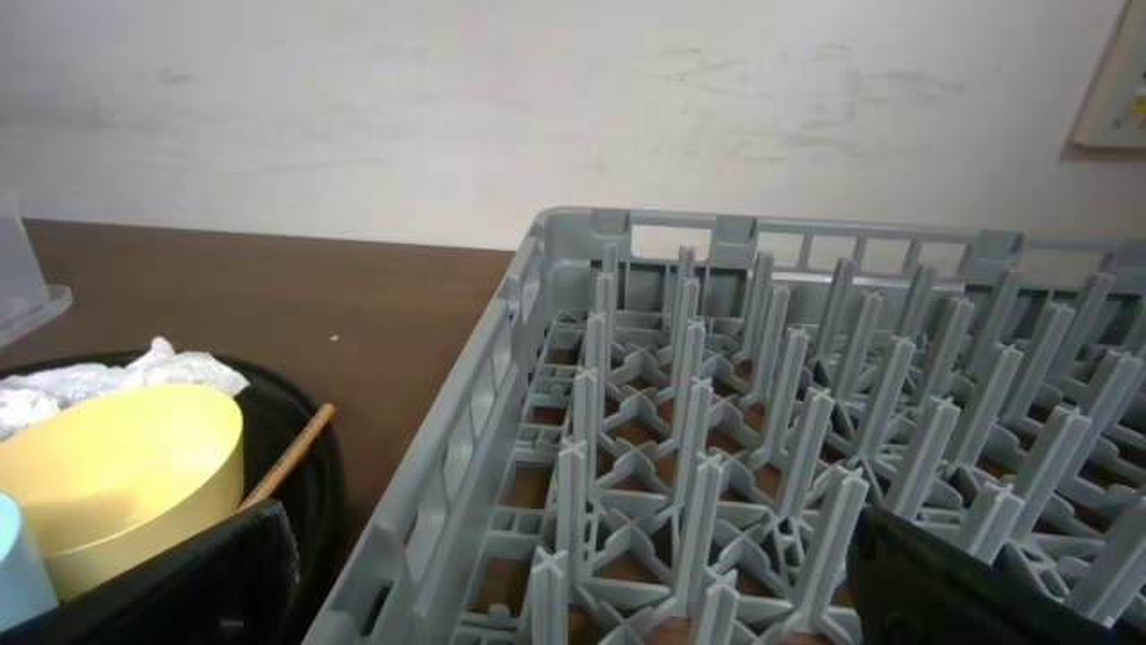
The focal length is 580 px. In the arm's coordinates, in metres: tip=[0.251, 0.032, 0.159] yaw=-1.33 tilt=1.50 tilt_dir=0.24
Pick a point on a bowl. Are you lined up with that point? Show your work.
Bowl: at (124, 475)
Going straight down, the gripper lands: below the picture
Offset right in the picture ≈ -0.251 m
Offset up in the picture ≈ 0.174 m
Picture right, in the arm's axes = (cos(yaw), sin(yaw)) = (cos(-1.33), sin(-1.33)) = (0.238, -0.971)
Picture up, in the arm's axes = (-sin(yaw), cos(yaw)) = (0.971, 0.238)
Move = offset right × picture right + offset up × picture up = -0.251 × (0.238, -0.971) + 0.174 × (0.971, 0.238) = (0.109, 0.285) m
New position = tip + move = (0.251, 0.032) + (0.109, 0.285) = (0.360, 0.317) m
Distance to move = √(0.109² + 0.285²) = 0.305 m
Lined up (within 0.02 m)? 0.305 ≥ 0.02, so no
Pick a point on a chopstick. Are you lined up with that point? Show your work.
Chopstick: at (287, 455)
Going straight down, the gripper lands: below the picture
Offset right in the picture ≈ -0.157 m
Offset up in the picture ≈ 0.179 m
Picture right, in the arm's axes = (cos(yaw), sin(yaw)) = (cos(-1.33), sin(-1.33)) = (0.238, -0.971)
Picture up, in the arm's axes = (-sin(yaw), cos(yaw)) = (0.971, 0.238)
Move = offset right × picture right + offset up × picture up = -0.157 × (0.238, -0.971) + 0.179 × (0.971, 0.238) = (0.136, 0.195) m
New position = tip + move = (0.251, 0.032) + (0.136, 0.195) = (0.387, 0.227) m
Distance to move = √(0.136² + 0.195²) = 0.238 m
Lined up (within 0.02 m)? 0.238 ≥ 0.02, so no
